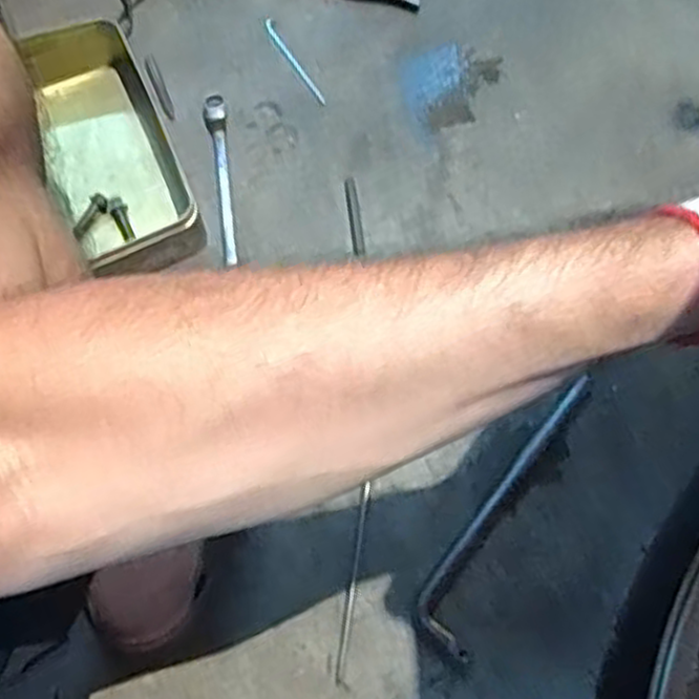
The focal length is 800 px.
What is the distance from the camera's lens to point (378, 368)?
0.814 ft

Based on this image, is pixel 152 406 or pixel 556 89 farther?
pixel 556 89

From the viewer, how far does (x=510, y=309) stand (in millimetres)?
253

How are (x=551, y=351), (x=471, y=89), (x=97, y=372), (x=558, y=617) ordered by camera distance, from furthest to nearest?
(x=471, y=89) → (x=558, y=617) → (x=551, y=351) → (x=97, y=372)

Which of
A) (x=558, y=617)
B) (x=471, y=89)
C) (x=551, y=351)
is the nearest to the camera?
(x=551, y=351)

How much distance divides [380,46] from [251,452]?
620mm

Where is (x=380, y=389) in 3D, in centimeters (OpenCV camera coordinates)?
(1.0, 1.3, 25.0)

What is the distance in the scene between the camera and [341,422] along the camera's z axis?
0.251m

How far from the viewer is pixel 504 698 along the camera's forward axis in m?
0.593

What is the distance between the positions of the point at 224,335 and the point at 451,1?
64.9 centimetres

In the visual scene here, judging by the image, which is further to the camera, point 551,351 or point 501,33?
point 501,33

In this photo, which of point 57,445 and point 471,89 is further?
point 471,89

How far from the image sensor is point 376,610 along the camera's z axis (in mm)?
617

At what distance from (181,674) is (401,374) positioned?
45.2 centimetres

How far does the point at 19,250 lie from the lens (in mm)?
274

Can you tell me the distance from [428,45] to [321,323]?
601mm

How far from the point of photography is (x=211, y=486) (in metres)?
0.245

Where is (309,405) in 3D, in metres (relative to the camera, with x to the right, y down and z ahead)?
(-0.012, 0.017, 0.245)

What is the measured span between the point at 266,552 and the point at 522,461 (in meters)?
0.218

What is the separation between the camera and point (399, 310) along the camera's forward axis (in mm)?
249

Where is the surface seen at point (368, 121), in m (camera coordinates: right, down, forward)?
(0.018, -0.211, 0.748)

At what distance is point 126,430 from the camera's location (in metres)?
0.234

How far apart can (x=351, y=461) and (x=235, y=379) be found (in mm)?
50
